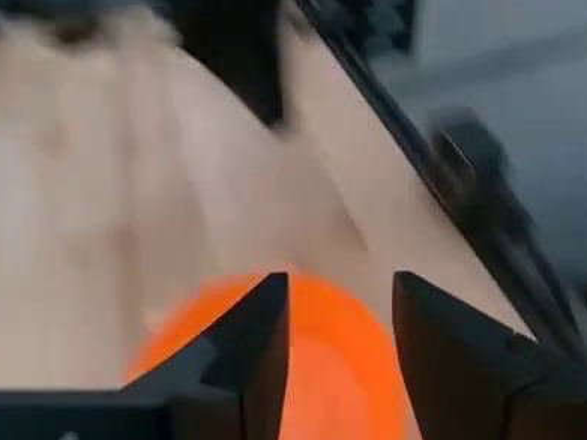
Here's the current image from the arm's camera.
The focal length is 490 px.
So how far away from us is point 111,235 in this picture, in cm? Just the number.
32.8

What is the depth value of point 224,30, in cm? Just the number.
24.2

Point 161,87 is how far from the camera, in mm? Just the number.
437

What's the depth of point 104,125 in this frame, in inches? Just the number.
16.1

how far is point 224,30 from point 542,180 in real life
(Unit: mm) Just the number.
477

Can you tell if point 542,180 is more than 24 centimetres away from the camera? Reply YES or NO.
YES

